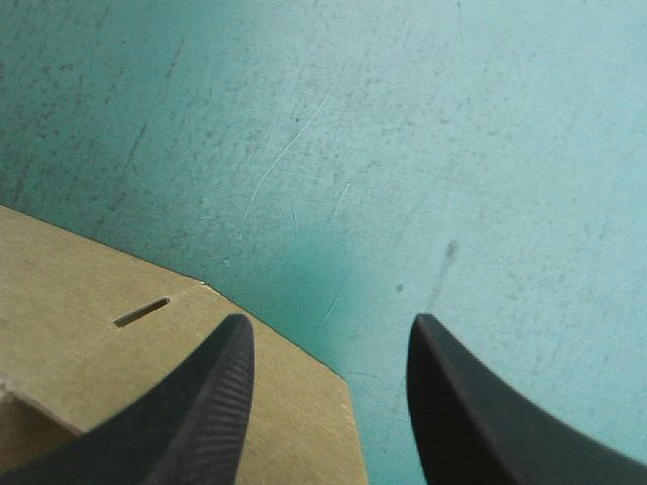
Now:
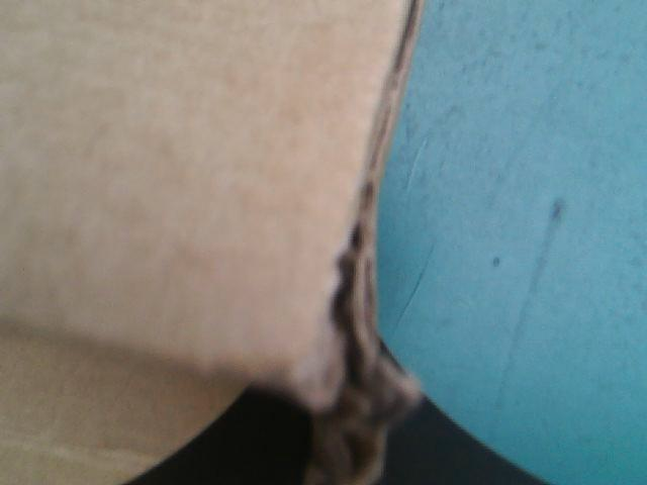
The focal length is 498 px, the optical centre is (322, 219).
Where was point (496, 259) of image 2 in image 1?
[400, 286]
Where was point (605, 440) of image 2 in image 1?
hidden
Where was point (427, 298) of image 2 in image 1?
[342, 315]
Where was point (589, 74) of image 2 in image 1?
[480, 145]
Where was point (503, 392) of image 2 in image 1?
[399, 401]
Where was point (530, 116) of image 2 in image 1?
[433, 173]
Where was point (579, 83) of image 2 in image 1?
[472, 151]
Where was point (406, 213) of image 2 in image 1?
[331, 242]
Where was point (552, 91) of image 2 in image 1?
[451, 155]
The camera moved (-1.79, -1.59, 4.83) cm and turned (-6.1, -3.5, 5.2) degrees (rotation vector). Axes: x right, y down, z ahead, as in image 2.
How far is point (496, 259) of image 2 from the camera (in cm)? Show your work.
Same point in image 1: (400, 286)
Lens distortion: small
With the camera's turn undone = (400, 286) rotated by (6.1, 3.5, -5.2) degrees = (434, 224)
Disparity in x = 434 - 496 = -62 px
Pixels from centre = 434 - 322 = 112 px
Depth = (focal length * move right - pixels from centre * move ahead) / disparity = (498 * (-1.79) - 112 * 4.83) / (-62) = (-891.42 - 540.96) / (-62) = -1432.38 / (-62) = 23.1 cm
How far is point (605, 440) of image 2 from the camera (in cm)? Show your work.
Same point in image 1: hidden, so can't triangulate
Depth by eye ~ 24.3 cm
